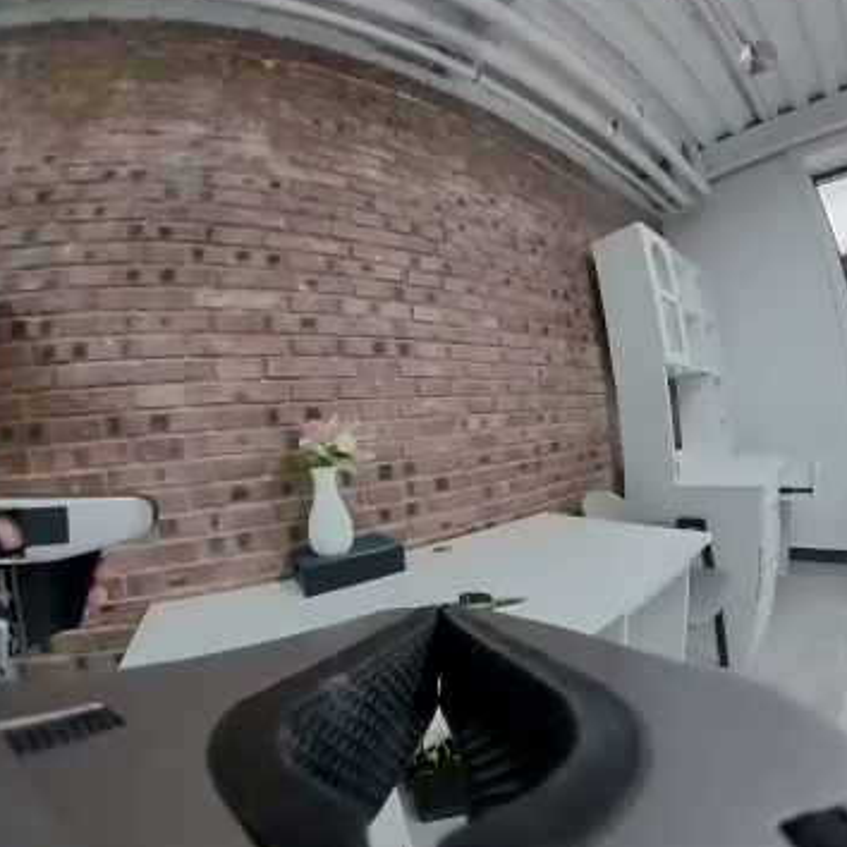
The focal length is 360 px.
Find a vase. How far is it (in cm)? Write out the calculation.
Pixel: (328, 532)
Edges: (331, 467), (331, 556)
Apparent span = 556 - 467 = 89 px
Real span ≈ 20.6 cm
Distance = focal length · real span / apparent span = 360 · 20.6 / 89 = 83.3 cm
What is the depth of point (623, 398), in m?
1.56
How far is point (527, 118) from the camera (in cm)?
150.7
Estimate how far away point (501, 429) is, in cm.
126.6
